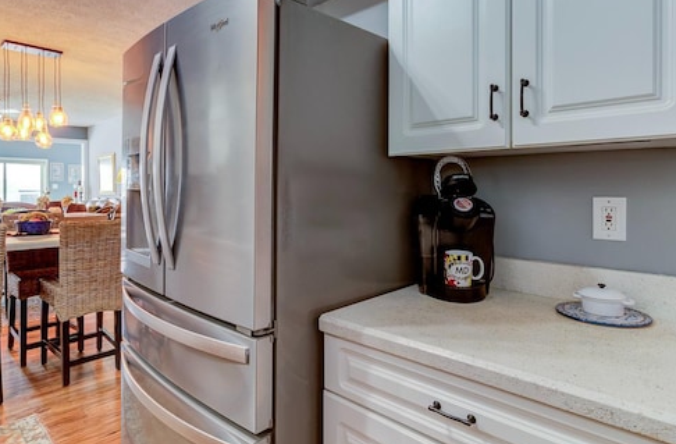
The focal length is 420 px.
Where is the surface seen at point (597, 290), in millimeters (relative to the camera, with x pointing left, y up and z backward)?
(-719, -189, -1248)

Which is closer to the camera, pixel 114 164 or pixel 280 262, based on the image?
pixel 280 262

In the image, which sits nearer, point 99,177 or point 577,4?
point 577,4

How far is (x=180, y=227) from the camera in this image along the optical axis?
1.25 metres

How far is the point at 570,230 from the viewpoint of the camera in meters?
1.43

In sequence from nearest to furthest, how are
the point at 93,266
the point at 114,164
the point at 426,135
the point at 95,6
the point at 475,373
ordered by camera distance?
the point at 475,373 < the point at 426,135 < the point at 93,266 < the point at 95,6 < the point at 114,164

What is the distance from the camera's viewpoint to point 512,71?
1.18 m

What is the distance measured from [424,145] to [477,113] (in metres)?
0.18

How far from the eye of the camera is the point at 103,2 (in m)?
3.19

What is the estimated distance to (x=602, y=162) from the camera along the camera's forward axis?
136 centimetres

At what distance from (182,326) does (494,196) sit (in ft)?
3.81

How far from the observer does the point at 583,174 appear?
4.59ft

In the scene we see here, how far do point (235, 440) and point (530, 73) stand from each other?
125 cm

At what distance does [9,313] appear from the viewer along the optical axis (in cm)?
300

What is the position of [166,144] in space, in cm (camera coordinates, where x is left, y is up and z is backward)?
(54, 24, -128)

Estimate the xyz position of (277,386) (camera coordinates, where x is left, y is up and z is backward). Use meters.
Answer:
(0.16, -0.43, -1.12)

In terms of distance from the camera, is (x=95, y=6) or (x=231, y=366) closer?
(x=231, y=366)

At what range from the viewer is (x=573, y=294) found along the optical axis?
1.41 metres

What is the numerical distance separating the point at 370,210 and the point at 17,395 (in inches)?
95.7

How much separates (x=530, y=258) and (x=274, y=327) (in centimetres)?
94

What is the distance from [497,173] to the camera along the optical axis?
1578mm

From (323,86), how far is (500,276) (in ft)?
3.03

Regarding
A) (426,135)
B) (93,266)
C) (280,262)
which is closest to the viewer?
(280,262)
